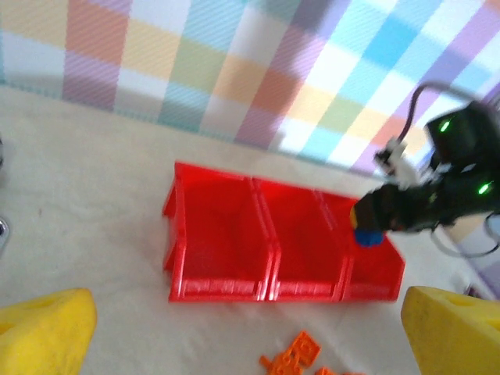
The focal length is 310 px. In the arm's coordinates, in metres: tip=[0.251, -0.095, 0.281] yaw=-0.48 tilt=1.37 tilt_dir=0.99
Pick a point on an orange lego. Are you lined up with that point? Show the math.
Orange lego: pixel (305, 348)
Where the gripper would land if lowered straight down: below the picture
Gap right in the picture ≈ 0.199 m
Gap up in the picture ≈ 0.123 m
Picture right, in the arm's axes = (cos(yaw), sin(yaw)) = (cos(-0.48), sin(-0.48)) = (0.887, -0.462)
Picture up, in the arm's axes = (-sin(yaw), cos(yaw)) = (0.462, 0.887)
Move = gap right · picture right + gap up · picture up = 0.199 · (0.887, -0.462) + 0.123 · (0.462, 0.887) = (0.233, 0.017) m
Target = tip + move = (0.251, -0.095) + (0.233, 0.017) = (0.484, -0.078) m
Length of the move = √(0.233² + 0.017²) = 0.234 m
Lined up (within 0.02 m)? 0.234 ≥ 0.02, so no
